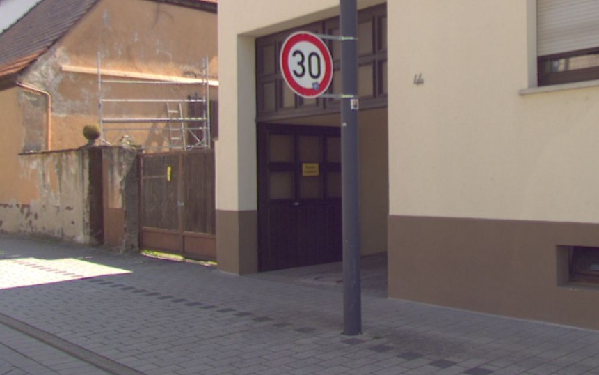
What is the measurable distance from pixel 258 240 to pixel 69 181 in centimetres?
710

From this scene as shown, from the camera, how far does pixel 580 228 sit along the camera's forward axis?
6296 mm

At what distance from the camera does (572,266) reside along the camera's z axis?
660 centimetres

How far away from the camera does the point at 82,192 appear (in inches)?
629

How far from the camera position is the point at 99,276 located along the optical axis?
10.8m

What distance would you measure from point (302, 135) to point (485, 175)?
16.7 feet

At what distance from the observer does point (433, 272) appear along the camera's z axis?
772 centimetres

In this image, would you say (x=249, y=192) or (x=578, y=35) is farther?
(x=249, y=192)

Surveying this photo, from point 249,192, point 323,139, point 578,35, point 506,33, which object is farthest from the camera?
point 323,139

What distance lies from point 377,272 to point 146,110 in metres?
12.8

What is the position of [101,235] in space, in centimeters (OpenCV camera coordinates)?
(-437, 102, 1596)

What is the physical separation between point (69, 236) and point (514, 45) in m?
12.4

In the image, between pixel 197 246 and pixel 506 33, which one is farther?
pixel 197 246

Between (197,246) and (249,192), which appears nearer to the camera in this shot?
(249,192)

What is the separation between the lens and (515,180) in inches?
270

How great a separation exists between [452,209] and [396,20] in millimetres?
2289

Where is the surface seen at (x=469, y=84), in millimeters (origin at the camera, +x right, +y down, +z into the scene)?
(1815, -1064, 7242)

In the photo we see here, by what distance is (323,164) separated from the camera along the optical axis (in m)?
11.8

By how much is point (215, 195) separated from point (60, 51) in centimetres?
978

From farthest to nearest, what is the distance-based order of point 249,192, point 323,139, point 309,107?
point 323,139
point 249,192
point 309,107

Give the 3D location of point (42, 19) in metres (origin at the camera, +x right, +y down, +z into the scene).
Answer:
(-8.53, -5.44, 24.02)

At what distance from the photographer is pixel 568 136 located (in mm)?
6367

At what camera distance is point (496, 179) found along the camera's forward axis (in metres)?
7.04
